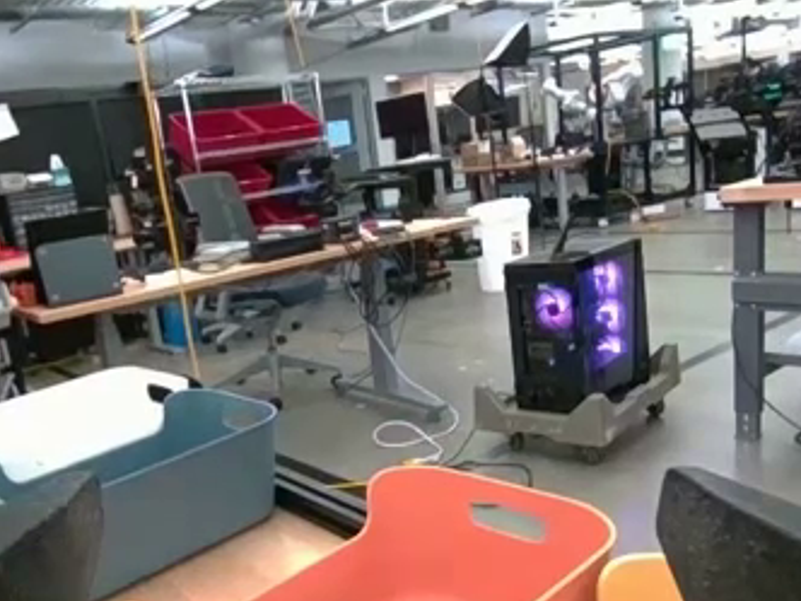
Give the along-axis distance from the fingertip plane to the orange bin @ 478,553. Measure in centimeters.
25.9 centimeters
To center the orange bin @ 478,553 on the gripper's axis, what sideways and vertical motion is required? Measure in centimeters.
8.3 centimeters right / 18.5 centimeters down
